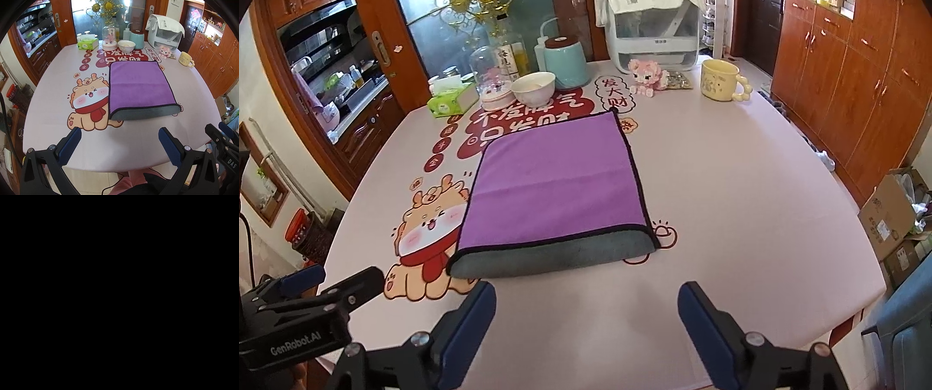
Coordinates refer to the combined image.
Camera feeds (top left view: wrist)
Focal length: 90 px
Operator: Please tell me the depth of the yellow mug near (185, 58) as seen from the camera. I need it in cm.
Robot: about 48.2 cm
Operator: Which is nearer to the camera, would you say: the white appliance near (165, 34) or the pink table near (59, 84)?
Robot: the pink table
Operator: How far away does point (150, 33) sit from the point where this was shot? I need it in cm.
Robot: about 56.2 cm
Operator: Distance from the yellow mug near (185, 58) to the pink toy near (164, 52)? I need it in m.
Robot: about 0.172 m
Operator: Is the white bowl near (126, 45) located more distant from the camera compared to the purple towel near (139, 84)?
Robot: yes
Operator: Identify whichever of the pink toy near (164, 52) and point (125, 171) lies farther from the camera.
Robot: the pink toy near (164, 52)
